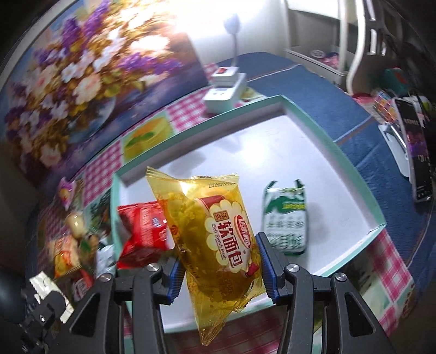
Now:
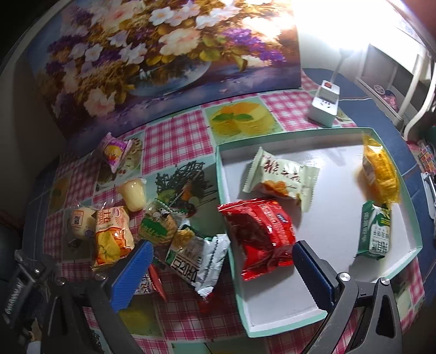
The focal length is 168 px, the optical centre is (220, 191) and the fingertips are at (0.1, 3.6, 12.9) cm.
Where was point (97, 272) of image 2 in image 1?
[57, 282]
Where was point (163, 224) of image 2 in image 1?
[88, 244]
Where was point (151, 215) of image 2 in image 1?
[84, 238]
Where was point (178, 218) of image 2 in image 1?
[100, 236]
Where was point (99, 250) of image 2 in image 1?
[55, 268]
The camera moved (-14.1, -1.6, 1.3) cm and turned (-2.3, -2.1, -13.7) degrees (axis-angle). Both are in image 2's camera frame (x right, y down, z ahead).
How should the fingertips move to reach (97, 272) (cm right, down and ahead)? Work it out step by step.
Same point in image 1: (57, 282)
Lens distortion: too large to triangulate
Estimated depth: about 13.6 cm
Right of the camera: about -14.1 cm
Down from the camera: about 9.3 cm
From the fingertips = (right, down, depth) - fingertips = (-14.1, 9.3, 13.6) - (0.1, 3.6, 12.9) = (-14.2, 5.7, 0.7) cm
Would closing now pinch that exact spot? no
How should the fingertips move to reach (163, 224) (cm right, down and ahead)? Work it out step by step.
Same point in image 1: (88, 244)
Lens distortion: too large to triangulate
Estimated depth: about 18.9 cm
Right of the camera: about -6.9 cm
Down from the camera: about 4.0 cm
From the fingertips = (right, down, depth) - fingertips = (-6.9, 4.0, 18.9) - (0.1, 3.6, 12.9) = (-7.0, 0.4, 6.0) cm
Would closing now pinch that exact spot? no
